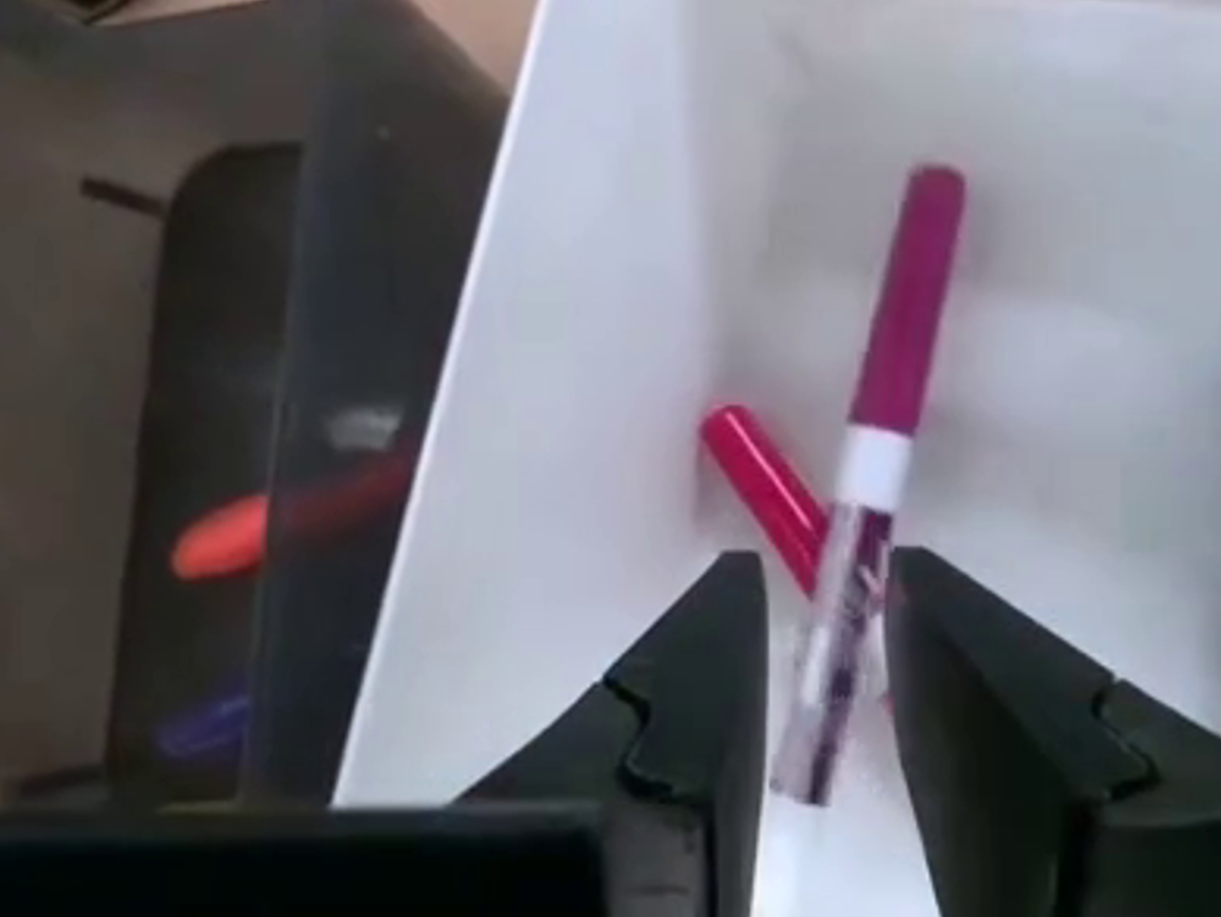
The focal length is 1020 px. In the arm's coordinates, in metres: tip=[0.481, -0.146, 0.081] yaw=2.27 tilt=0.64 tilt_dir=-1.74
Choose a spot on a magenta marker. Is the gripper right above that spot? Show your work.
Magenta marker: at (874, 447)
Going straight down, the gripper lands at: (989, 569)
Gap right in the picture ≈ -0.015 m
Gap up in the picture ≈ 0.021 m
Picture right, in the arm's axes = (cos(yaw), sin(yaw)) = (cos(2.27), sin(2.27)) = (-0.644, 0.765)
Picture up, in the arm's axes = (-sin(yaw), cos(yaw)) = (-0.765, -0.644)
Move = gap right · picture right + gap up · picture up = -0.015 · (-0.644, 0.765) + 0.021 · (-0.765, -0.644) = (-0.006, -0.025) m
Target = tip + move = (0.481, -0.146) + (-0.006, -0.025) = (0.475, -0.171) m
Length of the move = √((-0.006)² + (-0.025)²) = 0.026 m
Lined up (within 0.02 m)? 0.026 ≥ 0.02, so no
